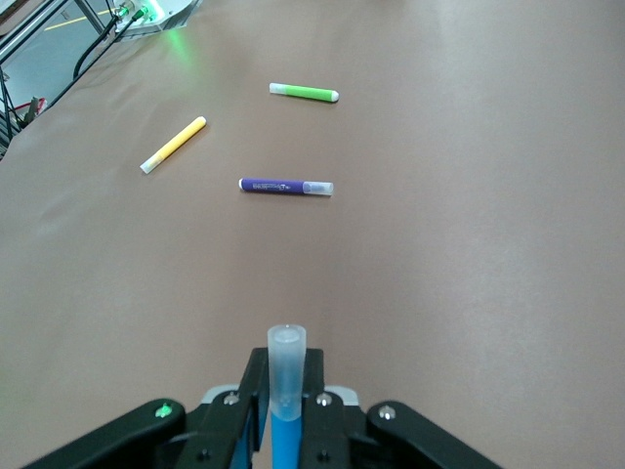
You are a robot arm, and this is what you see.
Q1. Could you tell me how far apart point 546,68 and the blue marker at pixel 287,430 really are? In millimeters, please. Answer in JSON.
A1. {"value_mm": 544}

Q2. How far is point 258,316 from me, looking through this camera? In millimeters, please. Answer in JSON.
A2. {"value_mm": 392}

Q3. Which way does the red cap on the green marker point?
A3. The cap on the green marker is whitish and translucent, not red, and it points to the left.

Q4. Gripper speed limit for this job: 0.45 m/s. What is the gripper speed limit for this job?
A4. The gripper speed limit for this job is 0.45 m/s.

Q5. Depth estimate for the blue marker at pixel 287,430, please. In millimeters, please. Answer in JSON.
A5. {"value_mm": 151}

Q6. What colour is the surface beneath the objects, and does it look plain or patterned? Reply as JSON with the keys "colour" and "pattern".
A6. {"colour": "brown", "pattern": "plain"}

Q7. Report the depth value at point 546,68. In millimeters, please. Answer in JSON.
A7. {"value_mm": 486}

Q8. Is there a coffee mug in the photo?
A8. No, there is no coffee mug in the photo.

